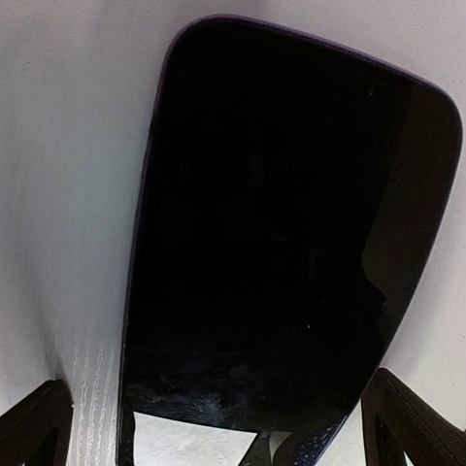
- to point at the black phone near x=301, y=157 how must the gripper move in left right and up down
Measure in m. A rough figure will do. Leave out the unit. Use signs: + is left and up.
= (-0.02, +0.07)
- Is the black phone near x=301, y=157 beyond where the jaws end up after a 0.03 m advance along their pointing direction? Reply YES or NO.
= NO.
